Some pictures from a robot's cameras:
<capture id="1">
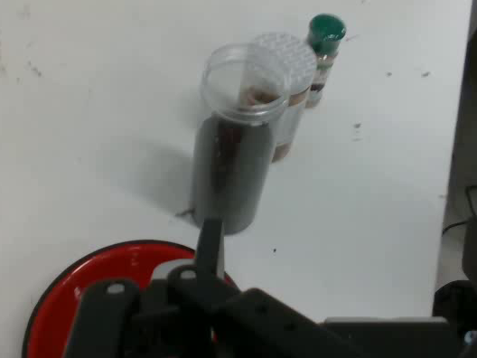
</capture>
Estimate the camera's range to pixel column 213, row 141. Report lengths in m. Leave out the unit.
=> 0.398
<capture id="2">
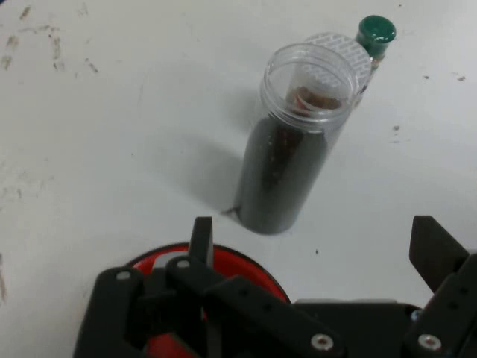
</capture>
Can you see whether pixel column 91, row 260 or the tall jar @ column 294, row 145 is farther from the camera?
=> pixel column 91, row 260
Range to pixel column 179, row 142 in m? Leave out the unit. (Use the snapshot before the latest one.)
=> 0.552
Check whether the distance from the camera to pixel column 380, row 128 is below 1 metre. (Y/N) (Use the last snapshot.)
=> Y
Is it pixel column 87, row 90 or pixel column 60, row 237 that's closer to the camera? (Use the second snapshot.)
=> pixel column 60, row 237
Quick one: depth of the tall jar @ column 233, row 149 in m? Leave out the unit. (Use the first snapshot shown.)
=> 0.396
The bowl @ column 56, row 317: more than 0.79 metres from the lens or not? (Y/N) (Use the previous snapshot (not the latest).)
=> N
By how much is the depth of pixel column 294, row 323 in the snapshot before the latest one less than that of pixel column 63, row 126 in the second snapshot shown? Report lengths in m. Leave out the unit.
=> 0.354
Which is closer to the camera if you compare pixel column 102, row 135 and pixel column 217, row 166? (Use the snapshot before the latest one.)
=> pixel column 217, row 166
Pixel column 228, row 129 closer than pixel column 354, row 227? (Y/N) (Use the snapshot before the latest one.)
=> Y
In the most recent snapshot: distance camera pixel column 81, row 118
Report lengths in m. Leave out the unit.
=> 0.470
